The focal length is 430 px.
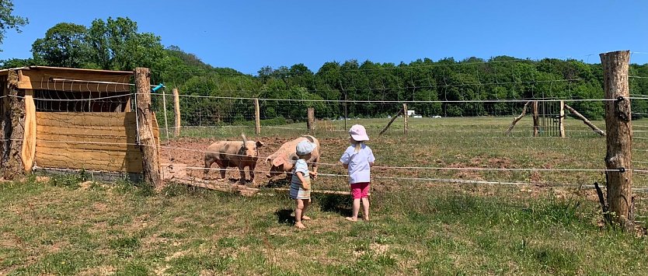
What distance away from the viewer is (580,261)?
13.3 ft

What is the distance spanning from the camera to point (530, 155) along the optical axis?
1068 centimetres

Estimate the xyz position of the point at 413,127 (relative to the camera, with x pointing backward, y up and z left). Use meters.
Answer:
(-27.03, 0.69, -5.66)

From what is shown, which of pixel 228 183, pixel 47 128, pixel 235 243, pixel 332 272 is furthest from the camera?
pixel 47 128

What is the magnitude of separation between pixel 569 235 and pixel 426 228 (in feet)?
5.15

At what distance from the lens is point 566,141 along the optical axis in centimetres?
1430

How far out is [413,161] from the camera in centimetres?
1005

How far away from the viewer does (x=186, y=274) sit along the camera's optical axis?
404cm

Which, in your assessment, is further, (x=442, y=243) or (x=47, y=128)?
(x=47, y=128)

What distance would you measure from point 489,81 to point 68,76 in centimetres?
1933

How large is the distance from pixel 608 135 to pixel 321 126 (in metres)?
16.8

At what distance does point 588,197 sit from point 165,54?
135 ft

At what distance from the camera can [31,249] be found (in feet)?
15.7

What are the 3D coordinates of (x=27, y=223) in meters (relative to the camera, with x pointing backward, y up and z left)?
(-5.79, -1.15, 4.00)

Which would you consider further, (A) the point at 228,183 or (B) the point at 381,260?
(A) the point at 228,183

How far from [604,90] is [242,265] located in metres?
4.63

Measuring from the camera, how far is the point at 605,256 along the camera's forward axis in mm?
4227

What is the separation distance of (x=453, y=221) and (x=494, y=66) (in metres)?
19.6

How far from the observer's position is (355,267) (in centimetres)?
411

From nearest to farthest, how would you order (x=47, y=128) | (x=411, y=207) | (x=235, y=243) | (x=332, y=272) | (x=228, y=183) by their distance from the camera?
(x=332, y=272)
(x=235, y=243)
(x=411, y=207)
(x=228, y=183)
(x=47, y=128)

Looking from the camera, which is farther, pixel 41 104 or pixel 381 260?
pixel 41 104

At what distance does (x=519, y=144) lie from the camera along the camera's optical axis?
13.2 meters

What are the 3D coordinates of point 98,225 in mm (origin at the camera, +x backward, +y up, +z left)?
(-5754, -1178, 3029)
